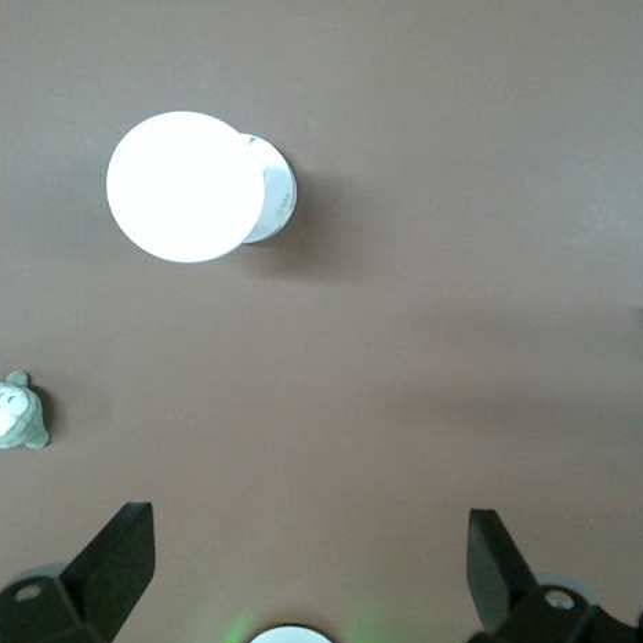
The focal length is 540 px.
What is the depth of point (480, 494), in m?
0.682
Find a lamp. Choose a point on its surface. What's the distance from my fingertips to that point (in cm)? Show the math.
Where the fingertips would meet: at (311, 539), depth ≈ 16.4 cm
Lamp: at (198, 186), depth ≈ 40.3 cm
Ahead = object depth - fingertip depth = 40.3 - 16.4 = 23.9 cm
Right of the fingertips ≈ -10.1 cm
Down from the fingertips ≈ -17.6 cm
Distance = sqrt(ahead^2 + right^2 + down^2) = sqrt(23.9^2 + (-10.1)^2 + (-17.6)^2) = 31.4 cm
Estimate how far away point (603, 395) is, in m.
0.657
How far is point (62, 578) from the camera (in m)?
0.115
